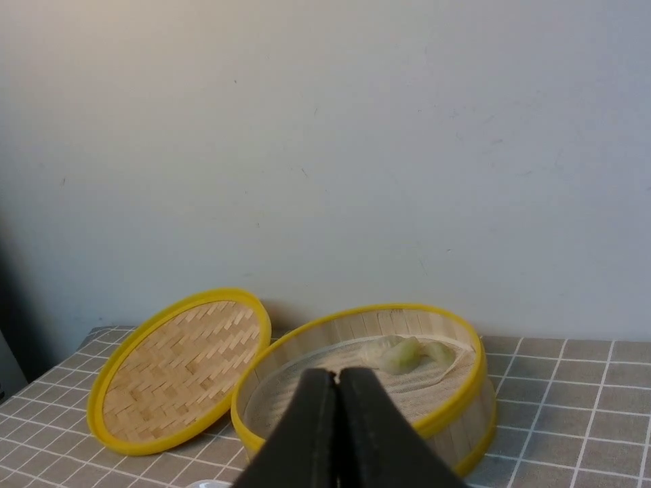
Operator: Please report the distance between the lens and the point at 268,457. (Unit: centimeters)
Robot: 8.2cm
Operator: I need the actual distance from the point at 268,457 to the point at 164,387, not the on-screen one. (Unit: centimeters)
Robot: 78.1cm
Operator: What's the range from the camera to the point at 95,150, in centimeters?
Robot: 96.3cm
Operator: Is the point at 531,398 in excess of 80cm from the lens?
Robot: no
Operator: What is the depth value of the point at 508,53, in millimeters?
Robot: 605mm
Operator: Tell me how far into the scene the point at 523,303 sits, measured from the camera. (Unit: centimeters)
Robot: 71.3cm
